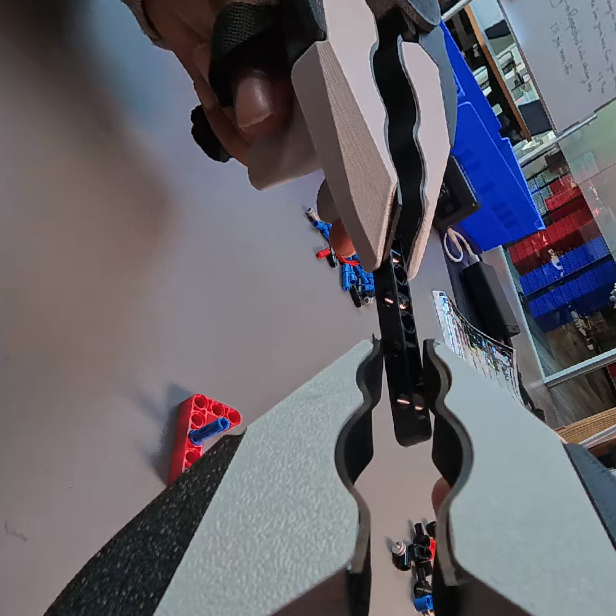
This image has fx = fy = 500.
Operator: how far between pixel [357, 455] and the whiteboard at [574, 14]
Robot: The distance is about 330.6 cm.
Operator: Is the whiteboard at [574, 14] more than 600 cm from where the picture was taken?
Robot: no
Operator: Quick one: depth of pixel [451, 96]?
Robot: The depth is 21.0 cm.
Operator: How far away from the viewer does pixel [279, 92] sit?
Robot: Estimated at 18.8 cm.
Operator: whether pixel [171, 182] is farther from the viewer than pixel [105, 377]
Robot: yes
